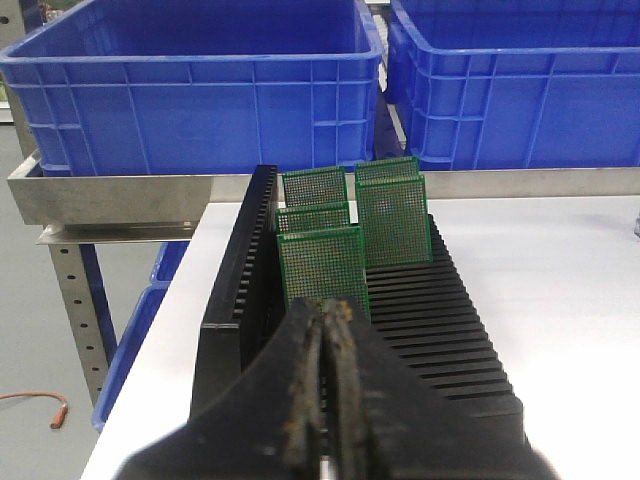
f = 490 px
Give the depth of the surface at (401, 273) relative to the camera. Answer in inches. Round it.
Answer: 16 inches
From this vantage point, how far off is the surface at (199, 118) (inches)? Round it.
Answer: 22 inches
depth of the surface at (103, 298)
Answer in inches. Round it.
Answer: 34 inches
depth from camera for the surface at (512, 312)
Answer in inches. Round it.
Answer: 16 inches
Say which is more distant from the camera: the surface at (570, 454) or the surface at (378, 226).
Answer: the surface at (378, 226)
